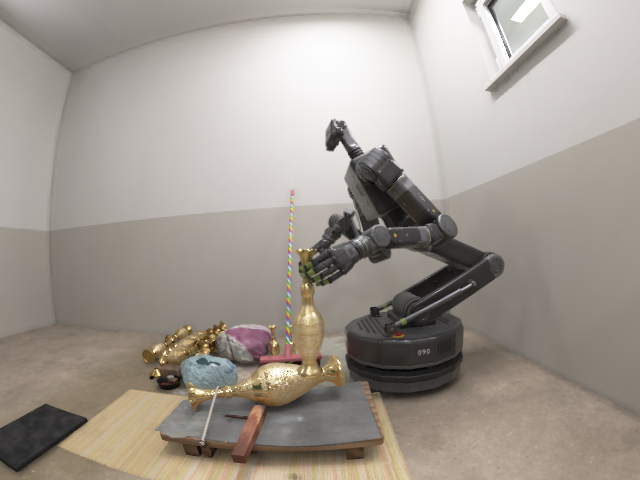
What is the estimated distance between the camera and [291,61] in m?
2.080

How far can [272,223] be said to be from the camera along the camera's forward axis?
203.4 centimetres

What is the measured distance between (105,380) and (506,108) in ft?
7.763

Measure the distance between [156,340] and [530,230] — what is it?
2.361 meters

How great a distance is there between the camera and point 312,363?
744 millimetres

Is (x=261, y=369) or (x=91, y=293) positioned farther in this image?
(x=91, y=293)

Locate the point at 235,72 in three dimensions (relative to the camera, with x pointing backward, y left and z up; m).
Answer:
(-2.074, 0.686, 1.360)

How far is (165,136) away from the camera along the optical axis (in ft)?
6.732

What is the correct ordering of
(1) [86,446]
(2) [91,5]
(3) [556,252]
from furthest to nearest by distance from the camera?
(2) [91,5], (3) [556,252], (1) [86,446]

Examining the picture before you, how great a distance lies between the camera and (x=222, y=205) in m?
2.036

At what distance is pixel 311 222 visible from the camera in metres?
2.036

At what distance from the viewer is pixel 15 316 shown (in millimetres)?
1488

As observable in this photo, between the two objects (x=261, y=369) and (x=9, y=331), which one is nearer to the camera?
(x=261, y=369)

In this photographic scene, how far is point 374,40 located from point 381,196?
6.050 feet

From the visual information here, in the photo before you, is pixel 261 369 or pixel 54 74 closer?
pixel 261 369

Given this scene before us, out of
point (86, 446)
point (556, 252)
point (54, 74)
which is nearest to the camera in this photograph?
point (86, 446)

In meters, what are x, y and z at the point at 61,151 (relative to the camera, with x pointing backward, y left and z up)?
(-2.044, 2.552, 0.874)

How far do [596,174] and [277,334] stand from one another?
202.4cm

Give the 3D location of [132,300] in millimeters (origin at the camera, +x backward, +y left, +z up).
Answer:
(-2005, 1497, -483)

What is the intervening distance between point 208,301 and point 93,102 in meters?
2.258

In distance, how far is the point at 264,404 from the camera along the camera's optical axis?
0.862m

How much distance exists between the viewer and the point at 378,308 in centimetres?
136.6

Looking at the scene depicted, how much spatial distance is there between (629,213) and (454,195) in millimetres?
1344
